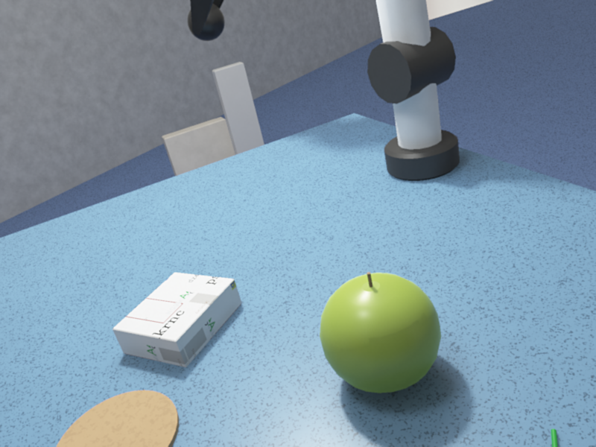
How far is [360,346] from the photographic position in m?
0.327

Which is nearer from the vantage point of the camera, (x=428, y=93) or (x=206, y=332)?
(x=206, y=332)

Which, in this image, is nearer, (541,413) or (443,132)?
(541,413)

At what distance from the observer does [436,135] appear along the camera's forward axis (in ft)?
2.094

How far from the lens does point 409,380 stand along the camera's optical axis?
335mm

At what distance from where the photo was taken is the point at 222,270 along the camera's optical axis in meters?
0.556

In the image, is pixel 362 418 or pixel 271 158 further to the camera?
pixel 271 158

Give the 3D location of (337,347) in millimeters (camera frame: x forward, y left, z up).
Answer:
(337, -24, -78)

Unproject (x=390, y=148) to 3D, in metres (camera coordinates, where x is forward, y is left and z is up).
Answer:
(0.662, -0.113, 0.092)

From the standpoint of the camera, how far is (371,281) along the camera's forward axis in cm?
34.3

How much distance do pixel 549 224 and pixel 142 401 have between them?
1.269ft

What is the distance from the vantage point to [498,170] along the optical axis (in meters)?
0.625

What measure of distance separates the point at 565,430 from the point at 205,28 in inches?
33.08

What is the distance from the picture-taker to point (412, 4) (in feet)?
1.875

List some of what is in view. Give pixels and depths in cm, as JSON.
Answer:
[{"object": "box", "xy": [178, 318], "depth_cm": 44.4}]

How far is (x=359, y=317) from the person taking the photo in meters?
0.331

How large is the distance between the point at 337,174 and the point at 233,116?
139.5 centimetres

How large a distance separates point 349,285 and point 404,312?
43mm
